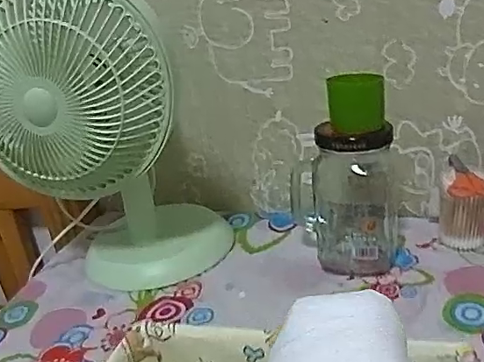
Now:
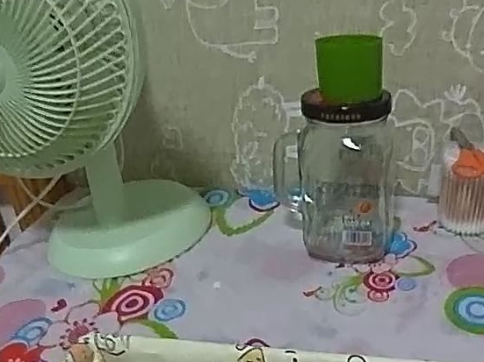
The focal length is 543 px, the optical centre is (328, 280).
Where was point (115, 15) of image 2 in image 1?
[153, 57]
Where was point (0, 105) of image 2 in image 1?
[52, 134]
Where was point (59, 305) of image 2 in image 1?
[98, 313]
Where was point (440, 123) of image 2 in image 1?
[439, 150]
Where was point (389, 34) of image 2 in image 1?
[391, 71]
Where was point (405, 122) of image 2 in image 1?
[407, 149]
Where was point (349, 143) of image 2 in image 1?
[356, 169]
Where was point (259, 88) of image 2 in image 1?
[276, 121]
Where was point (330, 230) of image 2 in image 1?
[342, 247]
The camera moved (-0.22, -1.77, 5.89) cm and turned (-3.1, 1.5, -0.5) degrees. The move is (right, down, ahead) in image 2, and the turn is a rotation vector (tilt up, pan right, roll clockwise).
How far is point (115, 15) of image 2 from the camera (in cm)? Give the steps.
Match in image 1: (153, 57)
Lens distortion: too large to triangulate
Depth by eye ≈ 31.5 cm
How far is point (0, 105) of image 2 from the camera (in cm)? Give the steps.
Match in image 1: (52, 134)
Lens distortion: too large to triangulate
Depth by eye ≈ 32.7 cm
